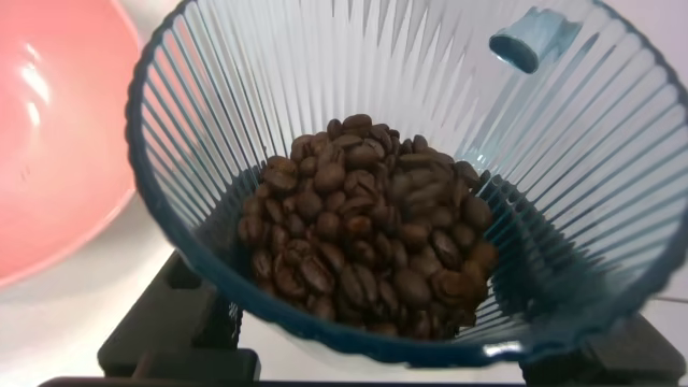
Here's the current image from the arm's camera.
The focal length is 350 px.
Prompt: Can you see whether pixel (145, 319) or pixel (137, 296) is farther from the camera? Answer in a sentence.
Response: My answer is pixel (137, 296).

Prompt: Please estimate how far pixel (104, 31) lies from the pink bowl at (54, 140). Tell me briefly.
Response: roughly 6.6 cm

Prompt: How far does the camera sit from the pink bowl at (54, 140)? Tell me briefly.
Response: 17.9 cm from the camera.

